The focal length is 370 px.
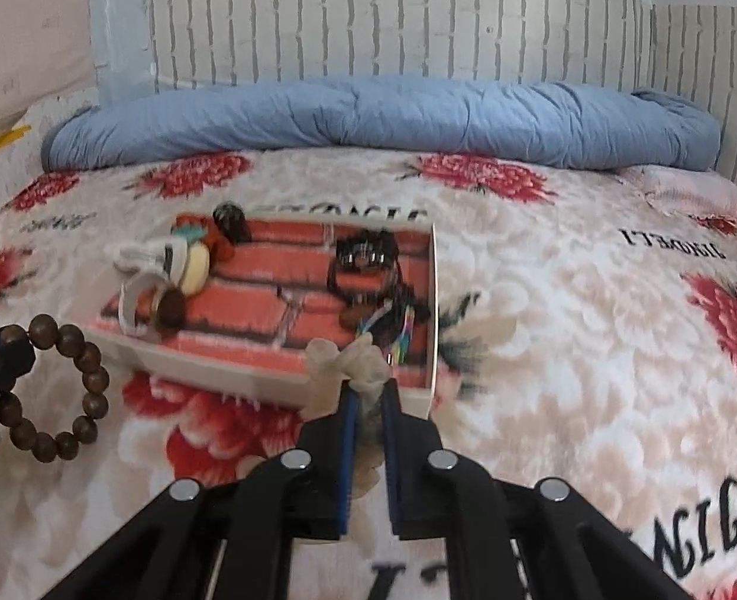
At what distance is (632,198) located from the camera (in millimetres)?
606

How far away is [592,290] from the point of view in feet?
1.106

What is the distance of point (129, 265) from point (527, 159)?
76.9 cm

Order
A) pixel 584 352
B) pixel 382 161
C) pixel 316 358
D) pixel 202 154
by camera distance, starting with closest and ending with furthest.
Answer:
pixel 316 358
pixel 584 352
pixel 382 161
pixel 202 154

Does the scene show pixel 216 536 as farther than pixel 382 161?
No

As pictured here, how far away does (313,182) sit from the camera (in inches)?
22.72

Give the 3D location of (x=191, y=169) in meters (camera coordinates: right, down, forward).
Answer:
(-0.369, -0.272, 0.663)

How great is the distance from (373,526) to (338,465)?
0.432ft

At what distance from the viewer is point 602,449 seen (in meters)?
0.197

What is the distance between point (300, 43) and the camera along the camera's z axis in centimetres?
95.1

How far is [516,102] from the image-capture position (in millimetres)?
708

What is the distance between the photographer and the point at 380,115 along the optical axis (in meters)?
0.710

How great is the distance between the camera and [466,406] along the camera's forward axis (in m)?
0.243

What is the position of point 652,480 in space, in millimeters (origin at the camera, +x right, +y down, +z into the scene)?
(193, 124, 169)

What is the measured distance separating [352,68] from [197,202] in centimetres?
78.3

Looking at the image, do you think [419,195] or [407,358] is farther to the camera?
[419,195]

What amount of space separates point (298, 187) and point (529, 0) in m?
1.033

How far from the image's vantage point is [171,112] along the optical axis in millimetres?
743

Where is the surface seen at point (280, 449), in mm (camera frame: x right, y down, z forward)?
(-55, 94, 212)

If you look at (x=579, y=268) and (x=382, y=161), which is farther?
(x=382, y=161)

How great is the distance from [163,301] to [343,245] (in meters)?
0.192

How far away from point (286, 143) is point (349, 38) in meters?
0.522

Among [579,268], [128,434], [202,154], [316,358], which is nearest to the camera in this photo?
[316,358]
